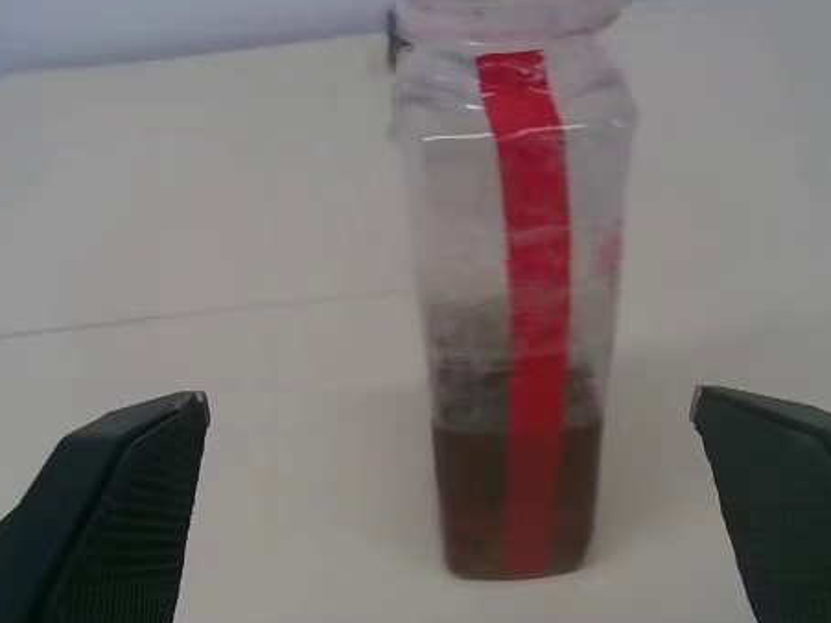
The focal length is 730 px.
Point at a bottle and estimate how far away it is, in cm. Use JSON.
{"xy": [513, 126], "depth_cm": 13.3}
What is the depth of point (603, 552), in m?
0.208
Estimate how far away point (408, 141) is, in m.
0.142
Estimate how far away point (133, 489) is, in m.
0.074
